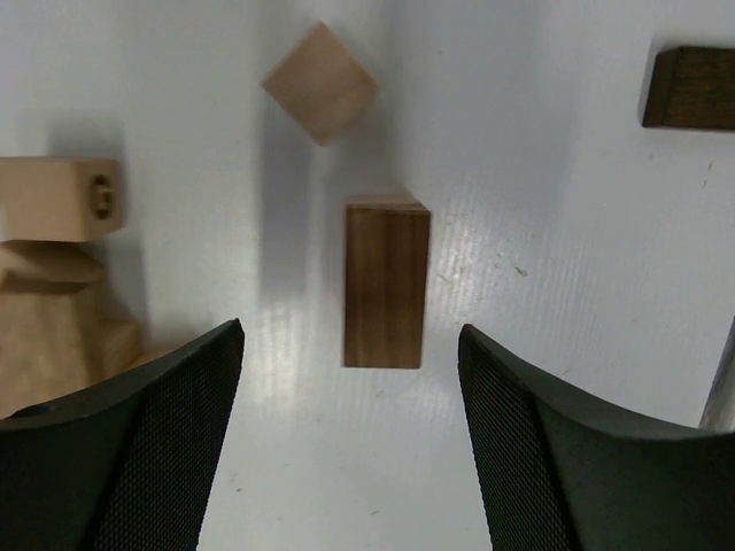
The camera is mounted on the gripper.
depth of the dark brown block near (387, 284) ... 6.3 inches
the tower near (51, 276) depth value ... 6.8 inches
estimated depth of the light-tan cube near (322, 83) ... 6.1 inches
depth at pixel (633, 385) ... 8.8 inches
